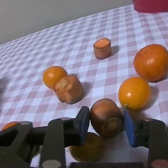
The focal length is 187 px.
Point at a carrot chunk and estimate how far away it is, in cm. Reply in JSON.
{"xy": [106, 121], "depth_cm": 13.0}
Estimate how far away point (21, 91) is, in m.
0.276
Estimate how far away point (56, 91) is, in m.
0.215
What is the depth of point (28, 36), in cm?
54.0
